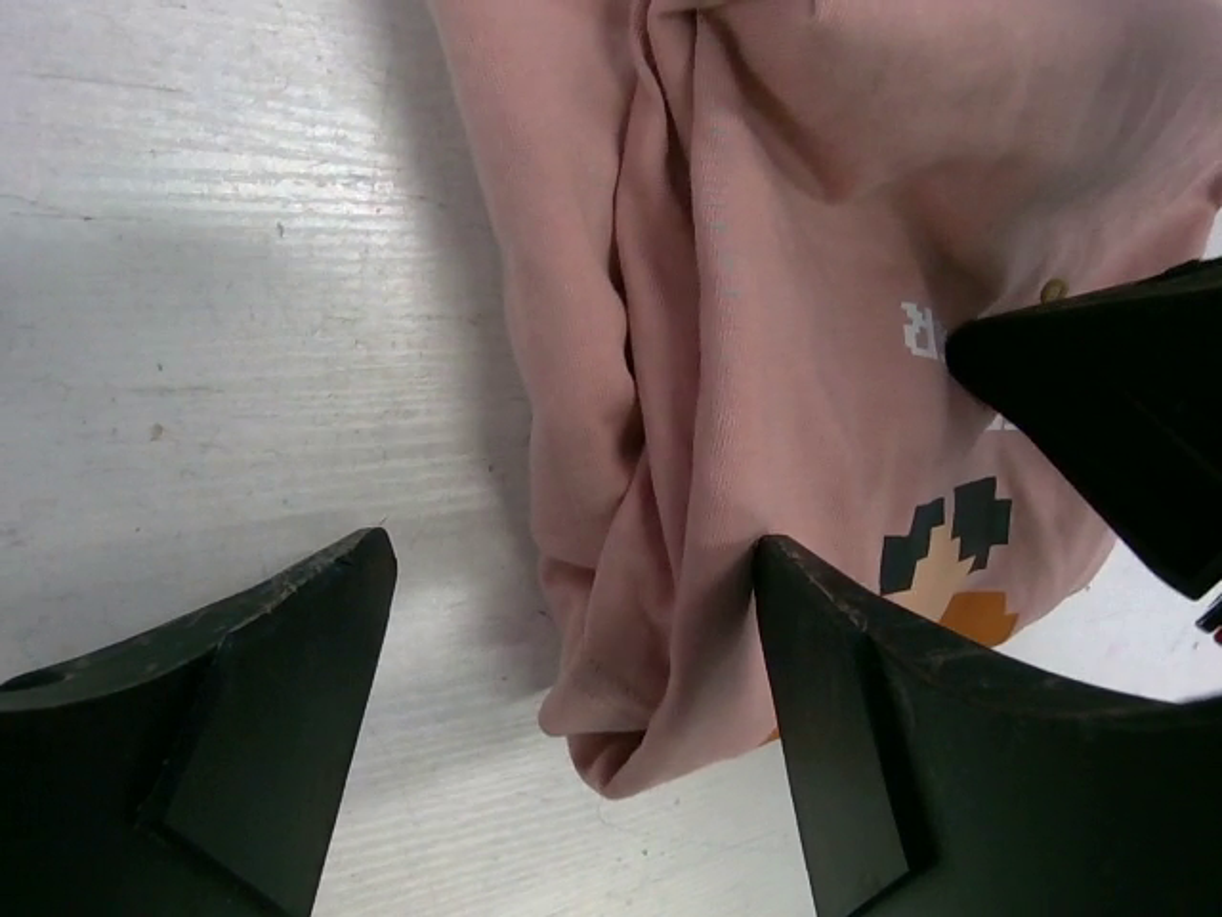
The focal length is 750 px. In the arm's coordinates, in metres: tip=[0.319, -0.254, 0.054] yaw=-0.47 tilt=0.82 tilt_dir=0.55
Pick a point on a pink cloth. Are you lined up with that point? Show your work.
Pink cloth: at (753, 199)
Where the gripper would land if lowered straight down: (539, 531)
Gap right in the image ≈ 0.030 m
Gap up in the image ≈ 0.067 m
Image right, in the arm's axes = (cos(yaw), sin(yaw)) = (cos(-0.47), sin(-0.47)) = (0.892, -0.453)
Image up, in the arm's axes = (-sin(yaw), cos(yaw)) = (0.453, 0.892)
Move = gap right * image right + gap up * image up = 0.030 * (0.892, -0.453) + 0.067 * (0.453, 0.892) = (0.057, 0.046) m
Target = tip + move = (0.319, -0.254) + (0.057, 0.046) = (0.376, -0.208) m
Distance to move = sqrt(0.057^2 + 0.046^2) = 0.073 m
Lined up (within 0.02 m)? 0.073 >= 0.02, so no
